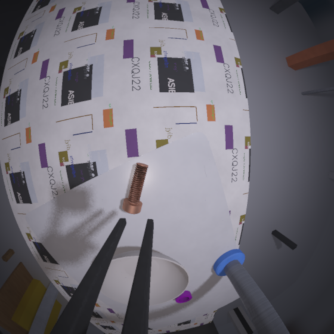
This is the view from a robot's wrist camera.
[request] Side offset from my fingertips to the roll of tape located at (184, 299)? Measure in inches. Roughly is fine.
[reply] right: 3in
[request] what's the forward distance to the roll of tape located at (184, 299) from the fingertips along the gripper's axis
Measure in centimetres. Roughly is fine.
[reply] 10cm
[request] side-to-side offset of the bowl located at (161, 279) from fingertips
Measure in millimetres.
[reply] right: 13mm
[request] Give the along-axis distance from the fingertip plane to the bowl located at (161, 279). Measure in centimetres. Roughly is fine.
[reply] 10cm
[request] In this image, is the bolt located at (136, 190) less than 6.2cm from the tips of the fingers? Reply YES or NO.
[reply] NO
